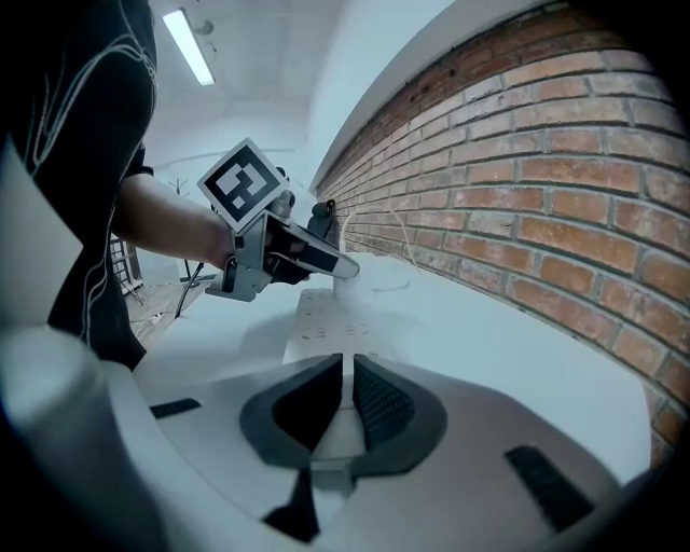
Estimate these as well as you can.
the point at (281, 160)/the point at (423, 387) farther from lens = the point at (281, 160)
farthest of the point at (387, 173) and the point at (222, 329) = the point at (387, 173)
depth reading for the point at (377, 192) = 73.1cm
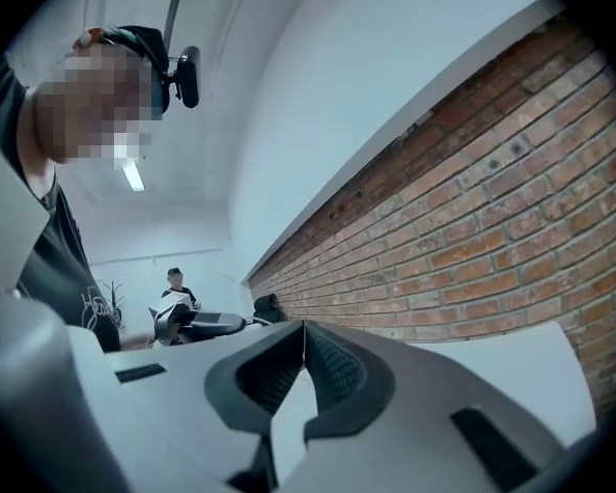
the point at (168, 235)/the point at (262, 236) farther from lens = the point at (168, 235)
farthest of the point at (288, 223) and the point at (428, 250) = the point at (288, 223)
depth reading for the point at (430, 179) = 40.0cm
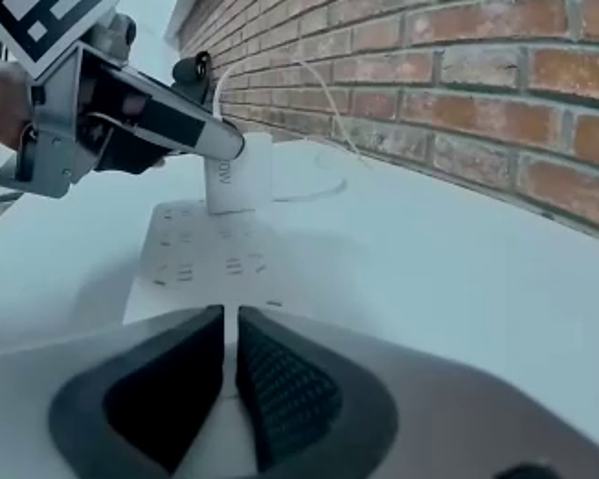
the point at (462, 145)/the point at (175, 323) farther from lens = the point at (462, 145)
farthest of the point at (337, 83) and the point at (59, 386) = the point at (337, 83)
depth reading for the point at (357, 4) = 40.2cm
